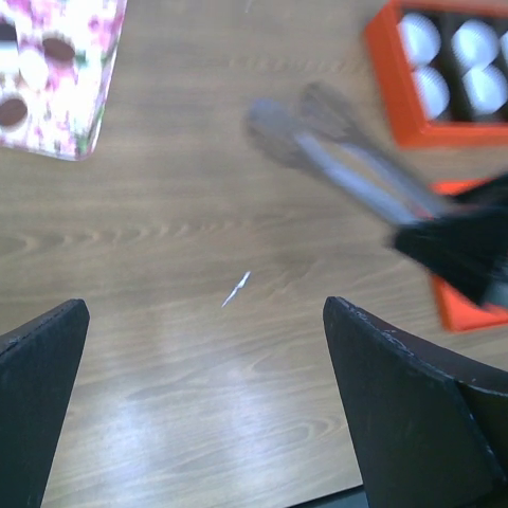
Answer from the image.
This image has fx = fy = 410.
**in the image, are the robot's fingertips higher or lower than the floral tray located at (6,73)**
Lower

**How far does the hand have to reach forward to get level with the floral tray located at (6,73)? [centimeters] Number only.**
33.7

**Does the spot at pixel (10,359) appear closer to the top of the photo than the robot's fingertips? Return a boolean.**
False

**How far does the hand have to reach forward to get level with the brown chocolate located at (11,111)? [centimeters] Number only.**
30.1

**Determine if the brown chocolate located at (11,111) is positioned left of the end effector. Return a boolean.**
True

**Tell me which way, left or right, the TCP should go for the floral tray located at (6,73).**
left

